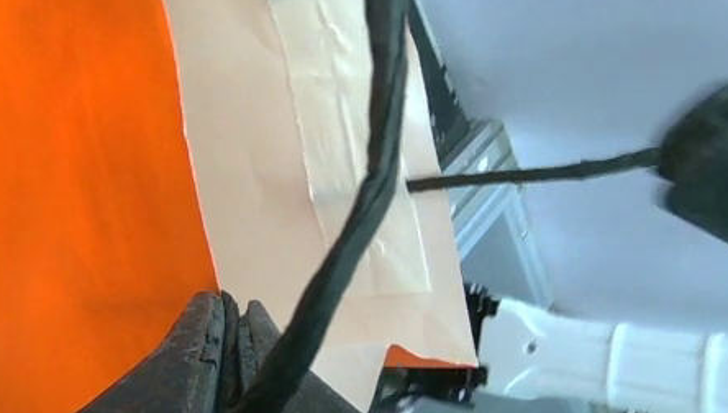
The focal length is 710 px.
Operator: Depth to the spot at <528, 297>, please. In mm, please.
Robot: about 845mm
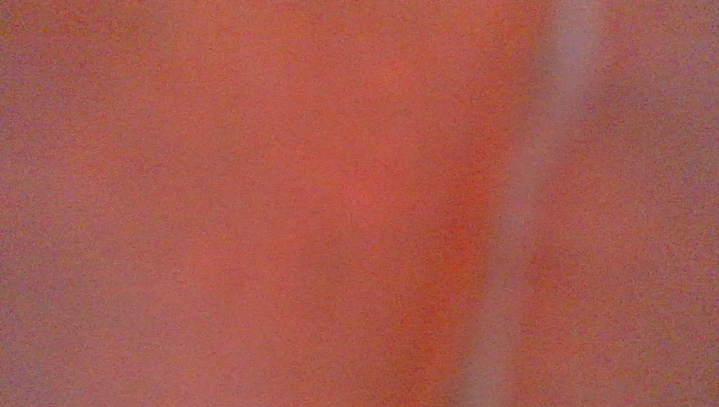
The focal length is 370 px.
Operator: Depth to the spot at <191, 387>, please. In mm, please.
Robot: about 19mm
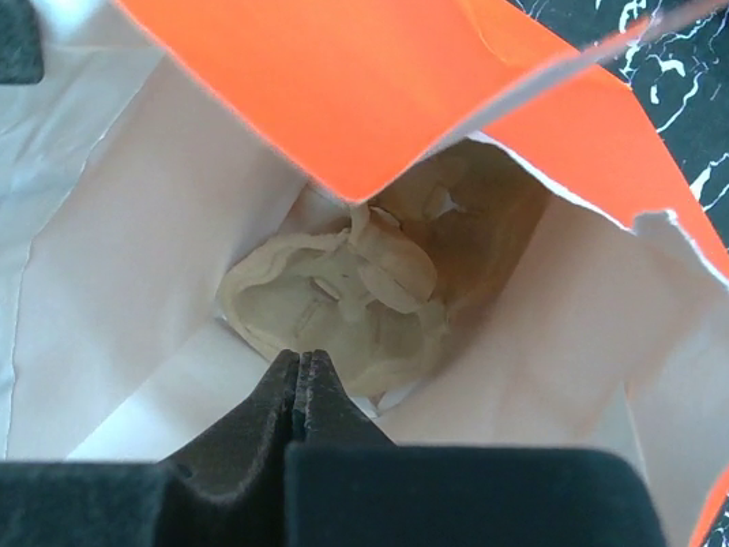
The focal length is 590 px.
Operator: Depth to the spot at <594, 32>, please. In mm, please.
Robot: about 385mm
